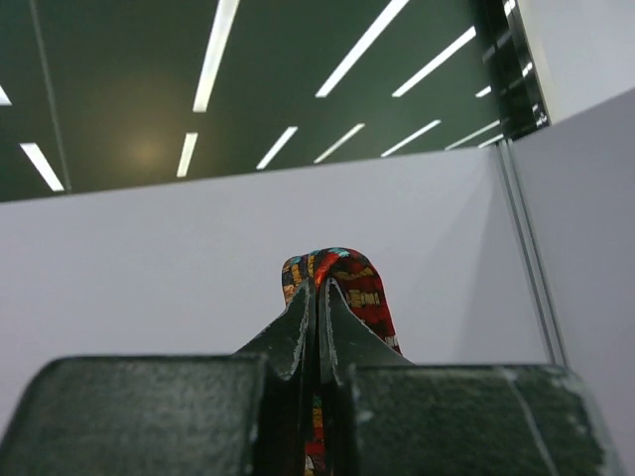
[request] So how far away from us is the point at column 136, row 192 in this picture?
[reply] Maybe 56.3 cm.
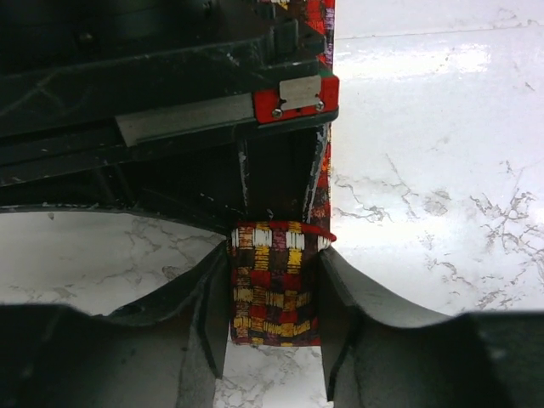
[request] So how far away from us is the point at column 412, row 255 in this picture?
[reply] Maybe 16.6 cm.
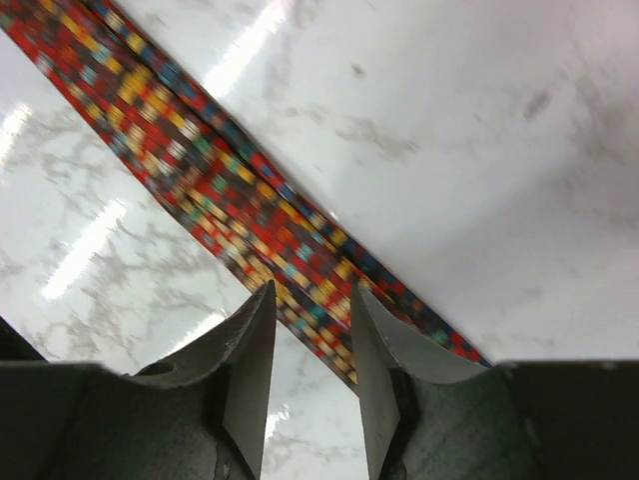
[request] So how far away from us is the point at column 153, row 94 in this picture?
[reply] Maybe 20.0 cm.
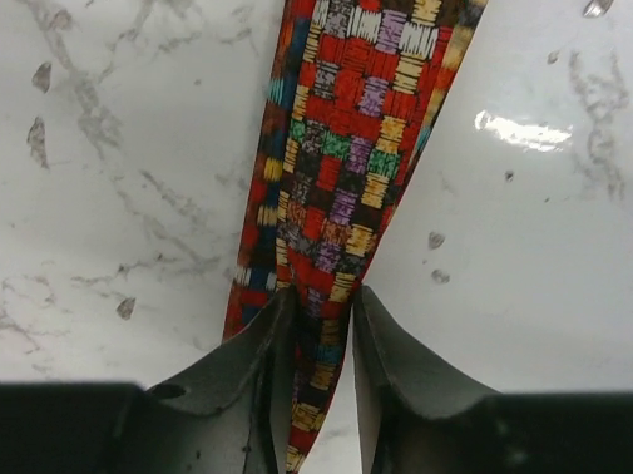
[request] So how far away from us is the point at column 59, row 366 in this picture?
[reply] Maybe 19.6 cm.
